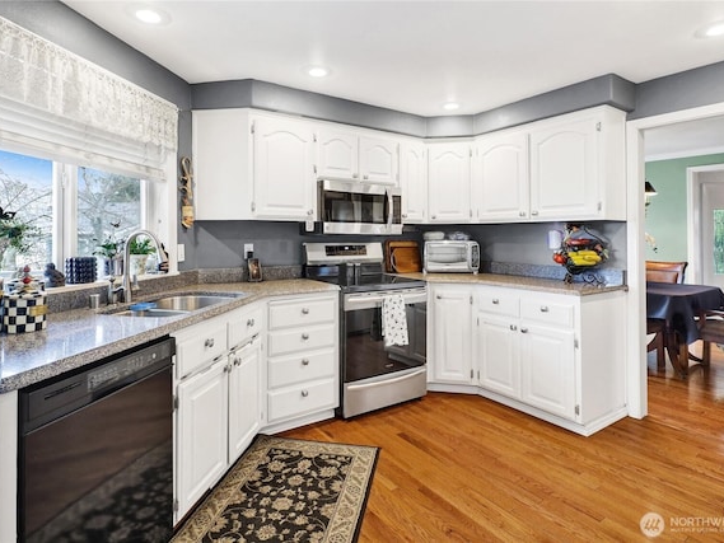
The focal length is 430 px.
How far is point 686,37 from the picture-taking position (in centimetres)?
238

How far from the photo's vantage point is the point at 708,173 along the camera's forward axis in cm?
549

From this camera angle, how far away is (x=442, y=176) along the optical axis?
3.81 meters

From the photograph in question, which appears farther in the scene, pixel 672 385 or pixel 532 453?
pixel 672 385

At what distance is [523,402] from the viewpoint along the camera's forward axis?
313cm

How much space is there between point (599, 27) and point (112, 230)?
113 inches

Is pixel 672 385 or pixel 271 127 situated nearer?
pixel 271 127

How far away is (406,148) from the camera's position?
146 inches

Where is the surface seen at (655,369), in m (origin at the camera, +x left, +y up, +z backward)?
(-2.81, -0.94, -4.18)

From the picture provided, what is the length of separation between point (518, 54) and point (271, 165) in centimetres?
172

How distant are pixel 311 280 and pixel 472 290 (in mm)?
1269

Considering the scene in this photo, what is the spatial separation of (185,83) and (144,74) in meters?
0.44

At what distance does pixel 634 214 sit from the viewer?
9.94 ft

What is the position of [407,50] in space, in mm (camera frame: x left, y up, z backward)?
(-266, 1291, -2509)

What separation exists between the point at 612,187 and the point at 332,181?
1.95m

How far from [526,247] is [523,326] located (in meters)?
0.94

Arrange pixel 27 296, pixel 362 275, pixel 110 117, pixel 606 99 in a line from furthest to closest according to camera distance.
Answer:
pixel 362 275
pixel 606 99
pixel 110 117
pixel 27 296

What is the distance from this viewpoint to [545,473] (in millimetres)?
2342

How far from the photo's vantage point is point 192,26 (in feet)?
7.21

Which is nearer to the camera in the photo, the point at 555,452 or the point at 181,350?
the point at 181,350

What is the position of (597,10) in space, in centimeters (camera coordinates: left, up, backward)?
(-113, 126, -210)

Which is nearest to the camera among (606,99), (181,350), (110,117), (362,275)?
(181,350)

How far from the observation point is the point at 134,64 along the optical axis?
2424mm
